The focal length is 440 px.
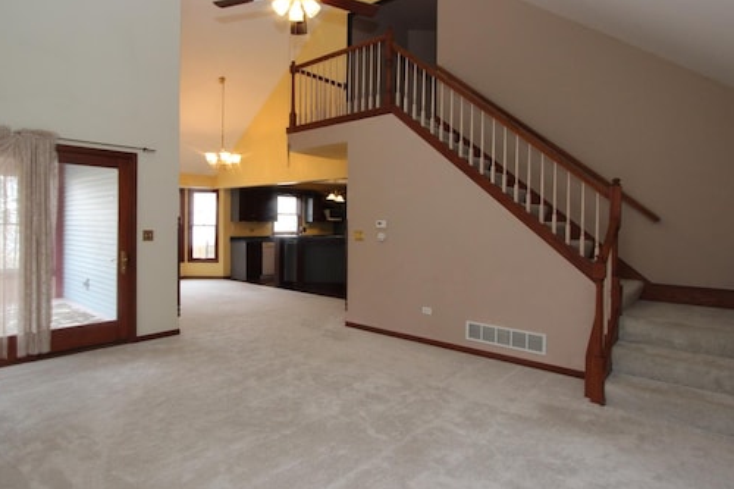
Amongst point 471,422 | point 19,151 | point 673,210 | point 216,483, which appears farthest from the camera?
point 673,210

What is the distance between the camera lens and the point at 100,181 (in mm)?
4665

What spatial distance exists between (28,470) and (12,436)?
55cm

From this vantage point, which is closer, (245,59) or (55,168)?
(55,168)

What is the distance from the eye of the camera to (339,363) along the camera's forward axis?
4.40 meters

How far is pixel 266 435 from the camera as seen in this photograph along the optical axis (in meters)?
2.92

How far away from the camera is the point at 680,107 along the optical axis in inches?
185

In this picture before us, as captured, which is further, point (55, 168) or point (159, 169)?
point (159, 169)

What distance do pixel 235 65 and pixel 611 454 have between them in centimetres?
791

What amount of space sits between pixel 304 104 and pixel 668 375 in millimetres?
5763

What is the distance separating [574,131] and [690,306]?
2.18 meters

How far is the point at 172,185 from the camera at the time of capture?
519cm

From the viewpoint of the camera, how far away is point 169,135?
509 centimetres

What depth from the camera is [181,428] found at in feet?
9.74

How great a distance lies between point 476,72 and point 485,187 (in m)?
2.19

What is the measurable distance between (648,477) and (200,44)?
804 cm

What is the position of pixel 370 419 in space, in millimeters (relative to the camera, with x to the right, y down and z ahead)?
(15, 1225, 3201)

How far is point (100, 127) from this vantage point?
4.48 meters

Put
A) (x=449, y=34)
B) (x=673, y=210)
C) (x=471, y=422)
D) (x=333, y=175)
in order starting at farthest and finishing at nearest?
(x=333, y=175), (x=449, y=34), (x=673, y=210), (x=471, y=422)

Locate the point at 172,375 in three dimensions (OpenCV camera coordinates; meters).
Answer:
(-1.78, 1.18, 3.96)

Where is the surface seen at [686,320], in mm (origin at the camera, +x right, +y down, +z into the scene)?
(2763, 650, 4095)

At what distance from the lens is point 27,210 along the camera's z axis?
3981mm

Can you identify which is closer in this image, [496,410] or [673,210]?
[496,410]
